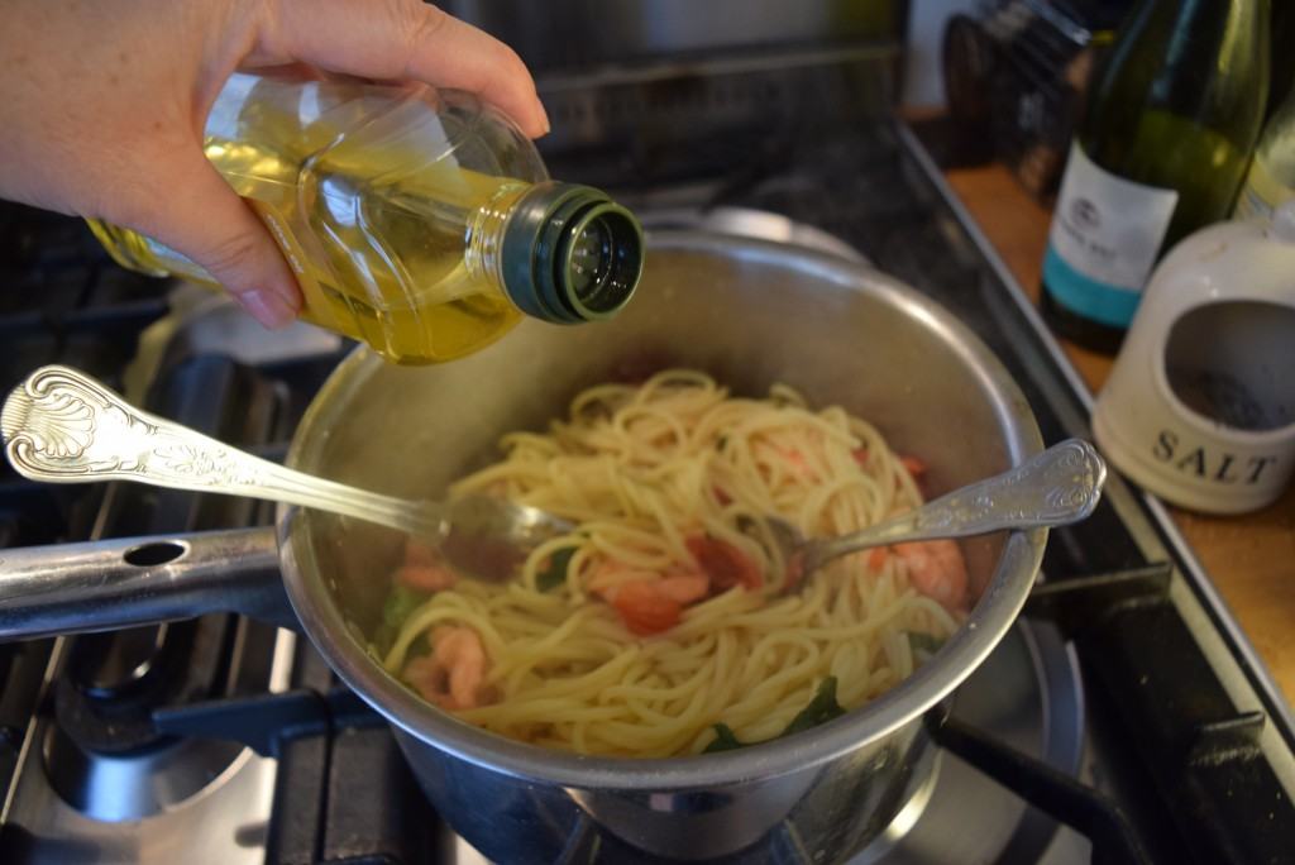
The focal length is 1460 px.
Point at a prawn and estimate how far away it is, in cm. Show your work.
Location: (648, 595)
Endpoints: (591, 589), (708, 593)
Size in pixels = sqrt((708 - 591)**2 + (593 - 589)**2) = 117 px
Physical size ~ 3.6 cm
Distance = focal length * physical size / size in pixels = 1460 * 3.6 / 117 = 44.9 cm
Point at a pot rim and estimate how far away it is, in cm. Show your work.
Location: (707, 765)
Endpoints: (334, 667), (1043, 533)
Size in pixels = sqrt((1043 - 334)**2 + (667 - 533)**2) = 722 px
Physical size ~ 16.7 cm
Distance = focal length * physical size / size in pixels = 1460 * 16.7 / 722 = 33.8 cm
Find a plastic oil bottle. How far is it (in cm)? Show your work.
Location: (410, 214)
Endpoints: (91, 221), (639, 276)
Size in pixels = sqrt((639 - 91)**2 + (276 - 221)**2) = 551 px
Physical size ~ 14.0 cm
Distance = focal length * physical size / size in pixels = 1460 * 14.0 / 551 = 37.1 cm
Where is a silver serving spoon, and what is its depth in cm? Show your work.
Location: (973, 506)
Endpoints: (784, 555), (1104, 473)
Size in pixels = sqrt((1104 - 784)**2 + (555 - 473)**2) = 330 px
Physical size ~ 8.3 cm
Distance = focal length * physical size / size in pixels = 1460 * 8.3 / 330 = 36.7 cm
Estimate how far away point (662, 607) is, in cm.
43.8
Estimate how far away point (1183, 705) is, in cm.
39.7
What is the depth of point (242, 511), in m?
0.470
